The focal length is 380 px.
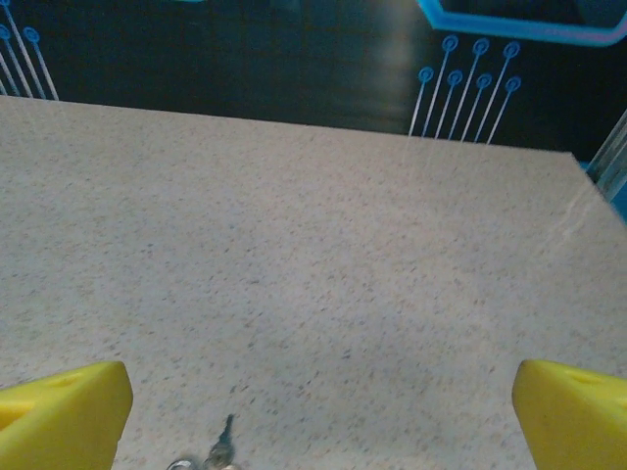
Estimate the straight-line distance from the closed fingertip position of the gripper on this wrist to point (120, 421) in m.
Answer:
0.049

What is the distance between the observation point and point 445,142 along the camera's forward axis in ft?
1.755

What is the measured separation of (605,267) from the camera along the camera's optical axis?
0.383 meters

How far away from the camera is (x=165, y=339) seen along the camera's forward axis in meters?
0.293

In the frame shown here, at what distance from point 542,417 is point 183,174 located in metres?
0.424

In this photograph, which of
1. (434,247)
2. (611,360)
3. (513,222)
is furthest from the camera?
(513,222)

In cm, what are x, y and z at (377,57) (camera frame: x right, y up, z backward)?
(7.8, 22.5, -47.3)

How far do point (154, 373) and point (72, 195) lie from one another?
23.7 centimetres

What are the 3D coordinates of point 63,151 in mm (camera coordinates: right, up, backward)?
(-302, 105, -456)

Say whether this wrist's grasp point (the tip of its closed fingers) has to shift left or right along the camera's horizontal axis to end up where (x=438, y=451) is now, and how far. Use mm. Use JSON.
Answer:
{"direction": "right", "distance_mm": 80}

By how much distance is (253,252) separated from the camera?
363mm

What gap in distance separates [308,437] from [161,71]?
477 mm

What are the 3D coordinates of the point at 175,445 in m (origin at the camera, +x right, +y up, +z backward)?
(-0.088, -0.131, -0.241)

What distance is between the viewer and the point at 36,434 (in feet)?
0.214

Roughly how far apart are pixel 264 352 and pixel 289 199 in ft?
0.602

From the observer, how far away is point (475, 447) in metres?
0.253

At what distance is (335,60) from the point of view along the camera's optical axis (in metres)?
0.478

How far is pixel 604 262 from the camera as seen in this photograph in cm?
38.7

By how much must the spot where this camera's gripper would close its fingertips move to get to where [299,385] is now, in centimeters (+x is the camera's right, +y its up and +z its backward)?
(-1.3, -7.1, -18.2)

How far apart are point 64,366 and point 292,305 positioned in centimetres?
17.3

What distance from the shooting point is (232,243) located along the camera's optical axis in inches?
14.53

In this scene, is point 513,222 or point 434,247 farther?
point 513,222

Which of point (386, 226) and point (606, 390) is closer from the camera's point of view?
point (606, 390)

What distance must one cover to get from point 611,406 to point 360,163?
43.3 cm

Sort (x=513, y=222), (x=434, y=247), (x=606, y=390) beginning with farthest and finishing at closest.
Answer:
(x=513, y=222) > (x=434, y=247) > (x=606, y=390)

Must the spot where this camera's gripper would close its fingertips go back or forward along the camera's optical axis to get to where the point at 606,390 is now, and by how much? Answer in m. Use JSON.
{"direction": "back", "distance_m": 0.020}

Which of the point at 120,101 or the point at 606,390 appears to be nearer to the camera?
the point at 606,390
